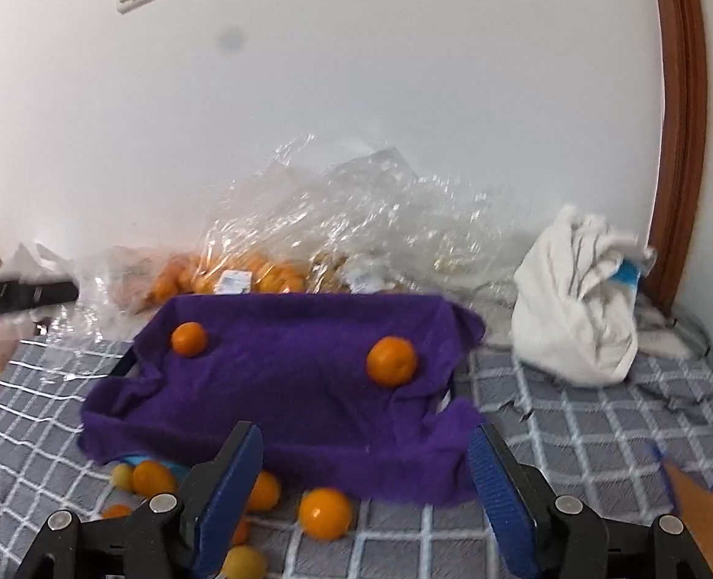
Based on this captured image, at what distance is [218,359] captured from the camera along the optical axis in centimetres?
37.6

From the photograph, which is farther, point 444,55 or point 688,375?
point 444,55

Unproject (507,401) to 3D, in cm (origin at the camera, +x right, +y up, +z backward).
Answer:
(12.9, -9.4, -29.5)

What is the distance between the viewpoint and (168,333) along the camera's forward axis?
405mm

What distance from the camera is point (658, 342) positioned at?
1.131ft

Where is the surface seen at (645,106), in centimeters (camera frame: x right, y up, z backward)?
(42.7, 29.3, -39.5)

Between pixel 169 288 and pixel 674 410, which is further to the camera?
pixel 169 288

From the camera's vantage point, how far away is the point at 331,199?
1.647 ft

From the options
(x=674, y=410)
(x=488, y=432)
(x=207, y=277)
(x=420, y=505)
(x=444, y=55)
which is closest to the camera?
(x=488, y=432)

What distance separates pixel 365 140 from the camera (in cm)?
49.1

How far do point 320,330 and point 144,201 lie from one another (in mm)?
406

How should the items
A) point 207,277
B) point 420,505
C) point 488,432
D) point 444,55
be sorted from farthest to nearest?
point 207,277, point 444,55, point 420,505, point 488,432

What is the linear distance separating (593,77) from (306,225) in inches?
18.44

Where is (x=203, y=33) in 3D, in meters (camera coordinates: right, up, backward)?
(-0.221, 0.381, -0.427)

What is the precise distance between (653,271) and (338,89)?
21.77 inches

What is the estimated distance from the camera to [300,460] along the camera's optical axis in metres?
0.233

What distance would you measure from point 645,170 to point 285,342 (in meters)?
0.580

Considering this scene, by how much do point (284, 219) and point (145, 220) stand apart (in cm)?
27.5

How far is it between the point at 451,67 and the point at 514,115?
10.7 centimetres

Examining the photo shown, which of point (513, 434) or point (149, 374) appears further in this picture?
point (149, 374)

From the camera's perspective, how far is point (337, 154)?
501 mm

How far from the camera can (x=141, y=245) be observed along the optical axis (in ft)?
1.959

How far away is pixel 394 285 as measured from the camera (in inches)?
17.19
